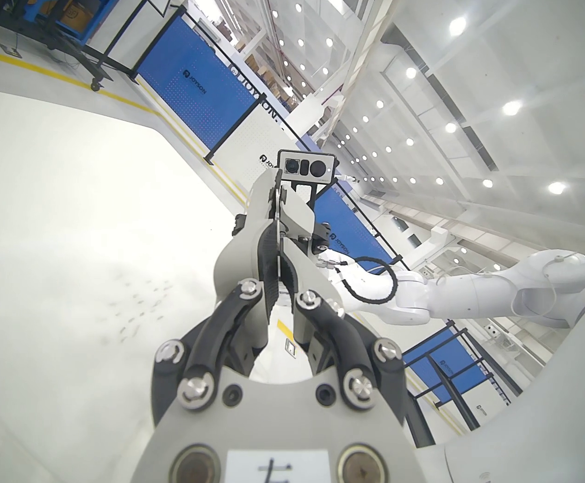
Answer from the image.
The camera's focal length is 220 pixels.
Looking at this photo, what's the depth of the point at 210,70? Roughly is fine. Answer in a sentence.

Seen from the camera, the point at 210,70 lies at a depth of 2.8m.

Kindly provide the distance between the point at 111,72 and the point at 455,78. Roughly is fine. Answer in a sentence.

distance from the point at 111,72 to the point at 455,78 is roughly 5.0m

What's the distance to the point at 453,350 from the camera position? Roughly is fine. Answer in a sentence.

Measured from the camera, the point at 453,350 is 3.5m away.

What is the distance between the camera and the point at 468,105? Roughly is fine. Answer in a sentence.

In this image, the depth of the point at 468,105 is roughly 3.7m.

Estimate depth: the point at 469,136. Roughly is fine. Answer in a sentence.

From the lens, the point at 469,136 is about 4.2m away.

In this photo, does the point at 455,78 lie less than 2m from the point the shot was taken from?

no

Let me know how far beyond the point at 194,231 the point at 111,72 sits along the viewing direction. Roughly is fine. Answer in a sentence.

Behind the point at 194,231, at a greater camera distance, sits the point at 111,72, by 1.8m.

